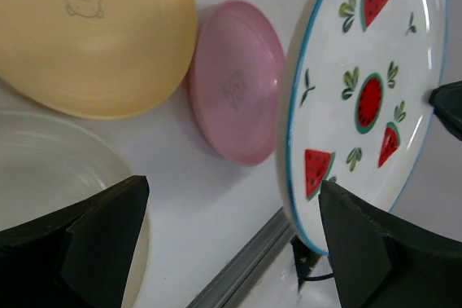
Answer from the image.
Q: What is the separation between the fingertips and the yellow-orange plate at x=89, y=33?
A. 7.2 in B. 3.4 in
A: A.
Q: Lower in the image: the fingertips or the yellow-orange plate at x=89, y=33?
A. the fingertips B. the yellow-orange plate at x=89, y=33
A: A.
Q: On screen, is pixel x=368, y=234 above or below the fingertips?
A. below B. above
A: A.
